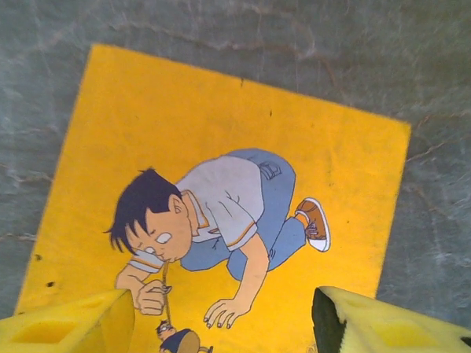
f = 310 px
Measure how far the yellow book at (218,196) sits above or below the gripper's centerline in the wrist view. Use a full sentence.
In the eye-in-hand camera, the up/down gap between the gripper's aim and the yellow book at (218,196) is 1.2 centimeters up.

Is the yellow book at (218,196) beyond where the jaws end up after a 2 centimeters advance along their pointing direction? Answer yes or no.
yes

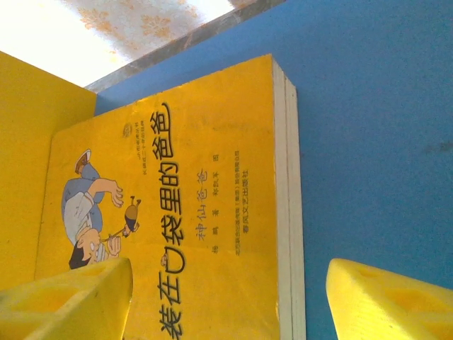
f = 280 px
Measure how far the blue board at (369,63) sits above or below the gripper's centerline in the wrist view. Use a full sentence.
In the eye-in-hand camera, the up/down gap between the gripper's aim and the blue board at (369,63) is 6.0 centimeters up.

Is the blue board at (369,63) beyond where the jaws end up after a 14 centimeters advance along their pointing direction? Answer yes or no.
no

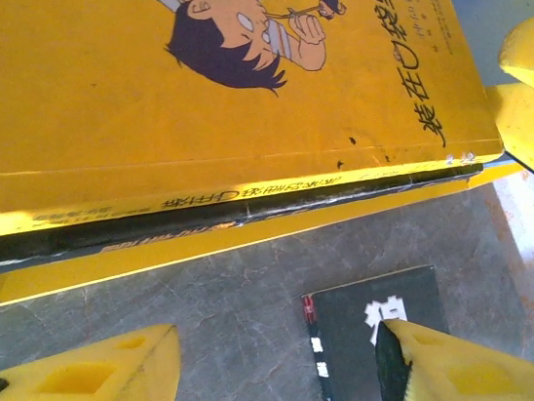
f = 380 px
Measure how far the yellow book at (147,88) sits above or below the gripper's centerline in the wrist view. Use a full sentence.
In the eye-in-hand camera, the up/down gap between the gripper's aim and the yellow book at (147,88) is 5.6 centimeters up.

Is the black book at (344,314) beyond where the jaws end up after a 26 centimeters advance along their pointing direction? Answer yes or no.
no

